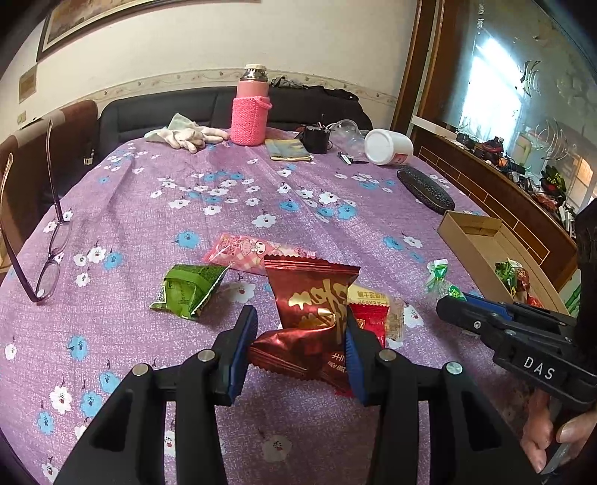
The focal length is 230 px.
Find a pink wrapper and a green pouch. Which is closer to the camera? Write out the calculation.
Pink wrapper: at (242, 252), depth ≈ 19.0 cm
Green pouch: at (186, 285), depth ≈ 14.6 cm
Comparison: 14.6 < 19.0
Answer: green pouch
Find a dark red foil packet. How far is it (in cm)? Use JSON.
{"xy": [313, 299], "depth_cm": 10.5}
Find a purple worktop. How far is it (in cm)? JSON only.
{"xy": [224, 209], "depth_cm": 25.4}
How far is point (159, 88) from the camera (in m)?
1.038
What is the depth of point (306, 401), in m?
0.123
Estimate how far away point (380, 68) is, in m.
1.271
